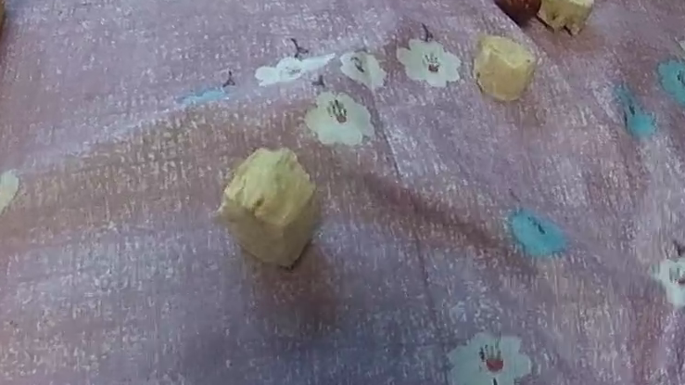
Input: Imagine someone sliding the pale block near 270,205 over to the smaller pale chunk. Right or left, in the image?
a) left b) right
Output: b
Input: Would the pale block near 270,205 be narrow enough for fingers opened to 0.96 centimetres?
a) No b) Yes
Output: a
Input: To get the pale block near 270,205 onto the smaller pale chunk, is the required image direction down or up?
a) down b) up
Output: b
